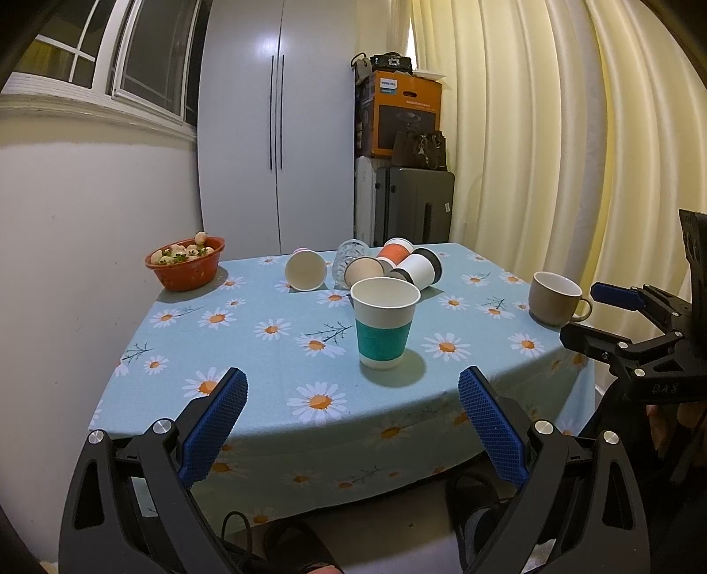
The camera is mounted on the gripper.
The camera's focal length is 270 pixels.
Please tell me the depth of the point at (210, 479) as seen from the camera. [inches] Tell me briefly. From where the picture was taken, the point at (210, 479) is about 9.1 inches away.
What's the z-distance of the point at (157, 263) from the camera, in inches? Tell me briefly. In this image, the depth of the point at (157, 263) is roughly 16.8 inches.
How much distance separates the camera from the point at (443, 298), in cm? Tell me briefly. The camera is separated from the point at (443, 298) by 47.6 centimetres.
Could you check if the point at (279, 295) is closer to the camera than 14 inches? no
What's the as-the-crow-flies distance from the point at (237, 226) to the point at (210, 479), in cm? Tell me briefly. The 3D distance between the point at (237, 226) and the point at (210, 479) comes to 162.7 centimetres.
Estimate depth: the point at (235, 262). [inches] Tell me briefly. From the lens, the point at (235, 262) is about 24.5 inches away.
